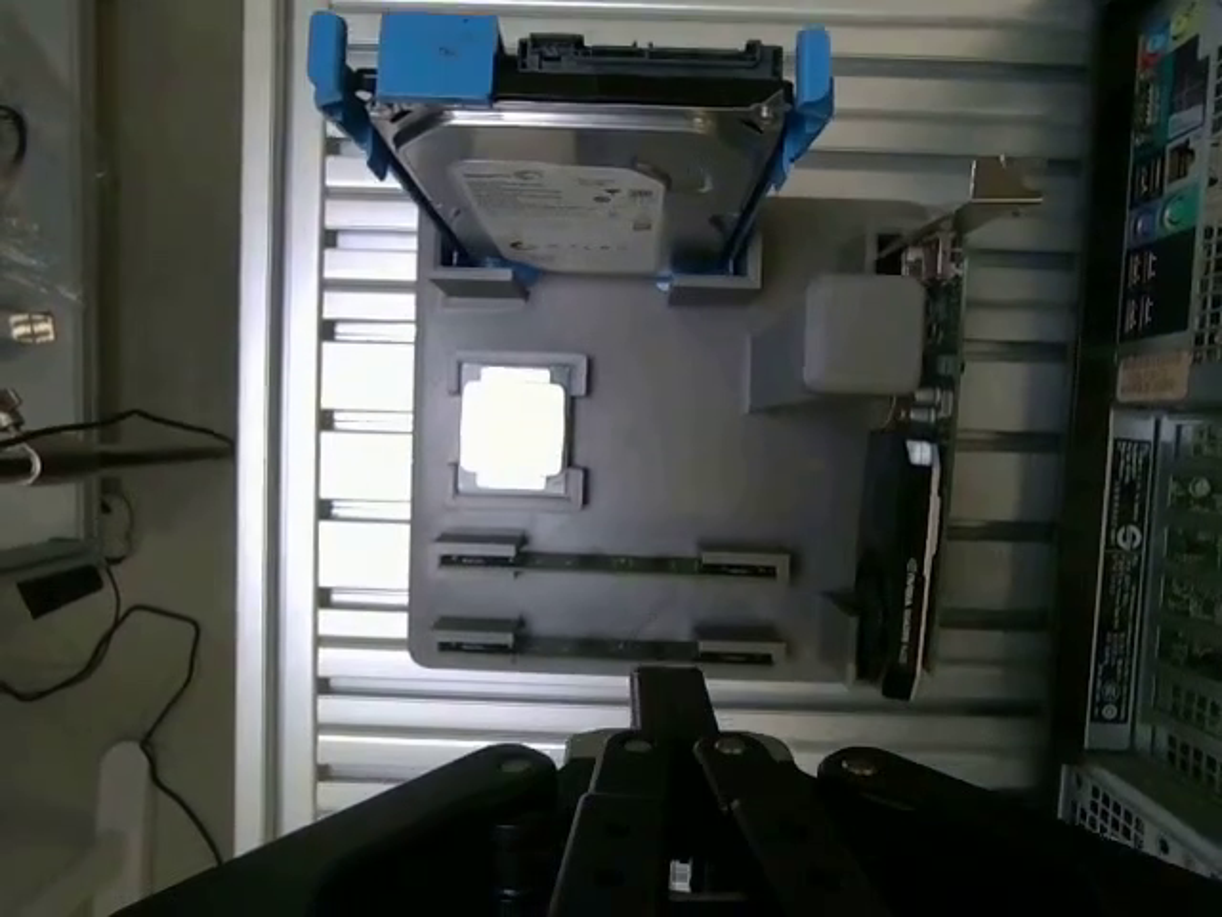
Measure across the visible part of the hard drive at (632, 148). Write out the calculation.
Actual span ≈ 11.2 cm
Endpoints: (352, 137), (798, 156)
Apparent span = √((798 − 352)² + (156 − 137)²) = 446 px
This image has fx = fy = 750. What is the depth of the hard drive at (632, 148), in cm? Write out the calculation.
Depth = focal length × actual span ÷ apparent span = 750 × 11.2 ÷ 446 = 18.8 cm
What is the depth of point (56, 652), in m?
1.20
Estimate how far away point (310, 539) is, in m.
0.33
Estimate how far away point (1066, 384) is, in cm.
32.0
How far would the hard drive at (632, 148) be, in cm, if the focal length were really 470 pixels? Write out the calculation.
Depth = focal length × actual span ÷ apparent span = 470 × 11.2 ÷ 446 = 11.8 cm
